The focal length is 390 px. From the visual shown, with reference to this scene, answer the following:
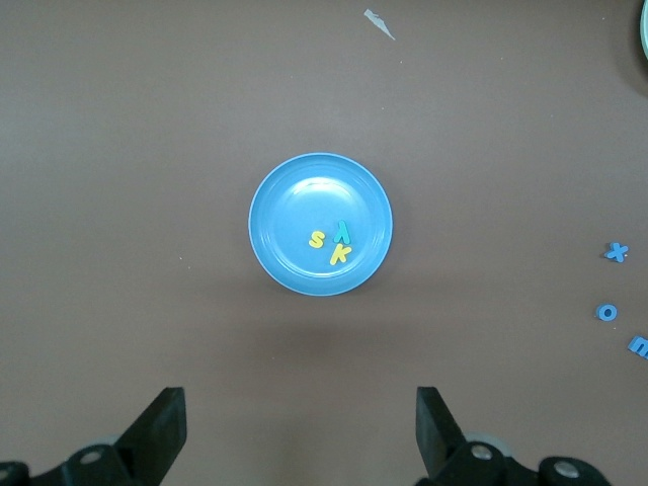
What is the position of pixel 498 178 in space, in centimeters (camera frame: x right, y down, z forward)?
(24.0, -9.7, 54.7)

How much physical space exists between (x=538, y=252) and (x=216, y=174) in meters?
0.473

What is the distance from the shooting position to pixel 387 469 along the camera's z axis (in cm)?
60.6

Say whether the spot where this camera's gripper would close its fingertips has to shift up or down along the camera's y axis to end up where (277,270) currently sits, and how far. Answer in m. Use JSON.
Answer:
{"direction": "up", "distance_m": 0.030}

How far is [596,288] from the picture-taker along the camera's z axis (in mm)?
563

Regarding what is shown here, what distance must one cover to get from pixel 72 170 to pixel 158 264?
182 millimetres

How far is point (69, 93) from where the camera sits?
54.8 cm

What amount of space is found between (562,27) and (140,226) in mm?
645

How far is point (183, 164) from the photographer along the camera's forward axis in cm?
55.6

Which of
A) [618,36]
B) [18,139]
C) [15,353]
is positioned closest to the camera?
[618,36]

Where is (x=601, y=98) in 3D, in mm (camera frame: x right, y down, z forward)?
(374, -203, 529)

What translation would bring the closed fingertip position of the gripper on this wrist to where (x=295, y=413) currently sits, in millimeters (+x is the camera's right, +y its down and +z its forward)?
(-39, 192, 434)

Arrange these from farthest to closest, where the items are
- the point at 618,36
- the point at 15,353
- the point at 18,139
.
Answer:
1. the point at 15,353
2. the point at 18,139
3. the point at 618,36

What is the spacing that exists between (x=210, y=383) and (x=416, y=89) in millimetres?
523

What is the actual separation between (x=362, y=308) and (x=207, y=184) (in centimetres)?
28.7

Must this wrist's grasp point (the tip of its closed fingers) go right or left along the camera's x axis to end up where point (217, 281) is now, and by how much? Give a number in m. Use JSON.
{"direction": "left", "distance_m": 0.151}

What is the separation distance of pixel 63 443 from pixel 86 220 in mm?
361

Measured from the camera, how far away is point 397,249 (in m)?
0.563

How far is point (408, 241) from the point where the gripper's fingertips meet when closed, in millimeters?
423

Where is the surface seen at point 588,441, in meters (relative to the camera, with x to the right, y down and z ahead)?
(0.398, 0.296, 0.592)

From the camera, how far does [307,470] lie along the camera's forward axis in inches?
24.01

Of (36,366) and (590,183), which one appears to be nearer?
(590,183)

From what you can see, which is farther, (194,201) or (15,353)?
(15,353)

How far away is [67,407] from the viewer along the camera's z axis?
1.999ft

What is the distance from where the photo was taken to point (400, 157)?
54.7 cm

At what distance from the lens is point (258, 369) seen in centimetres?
59.1
